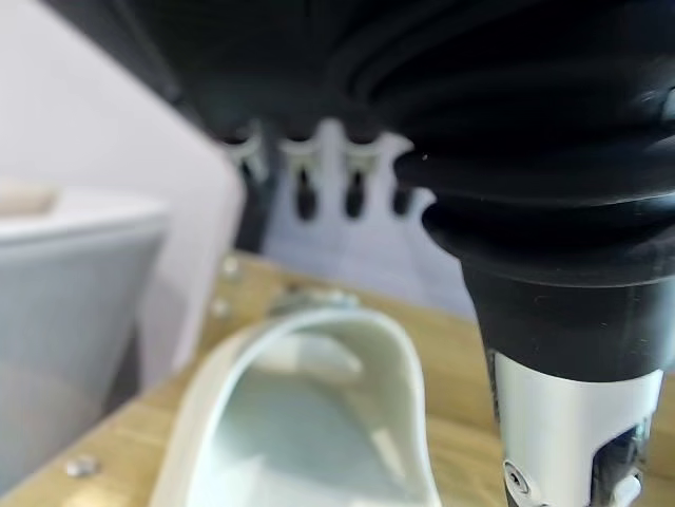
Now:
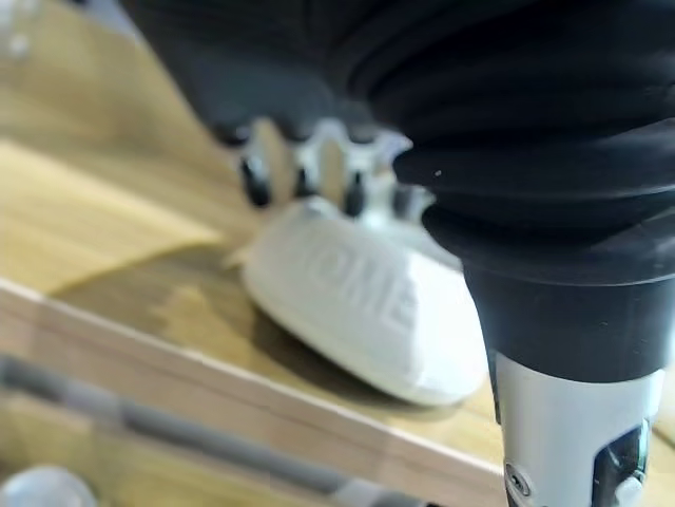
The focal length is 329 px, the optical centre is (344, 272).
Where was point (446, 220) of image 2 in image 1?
on the gripper
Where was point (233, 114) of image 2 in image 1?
on the gripper
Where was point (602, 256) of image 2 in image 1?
on the gripper
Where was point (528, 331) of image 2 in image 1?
on the gripper
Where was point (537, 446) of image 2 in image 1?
moved
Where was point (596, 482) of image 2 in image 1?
on the gripper
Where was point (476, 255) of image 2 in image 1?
on the gripper
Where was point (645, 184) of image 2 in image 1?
on the gripper
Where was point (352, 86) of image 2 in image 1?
on the gripper
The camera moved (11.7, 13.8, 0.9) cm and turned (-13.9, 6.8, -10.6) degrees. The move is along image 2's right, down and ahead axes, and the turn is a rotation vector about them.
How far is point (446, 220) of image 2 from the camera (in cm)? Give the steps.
Match in image 1: it moves with the camera, so can't triangulate
Estimated depth ~ 7.0 cm
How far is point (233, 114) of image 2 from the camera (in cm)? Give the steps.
Match in image 1: it moves with the camera, so can't triangulate
Estimated depth ~ 10.5 cm
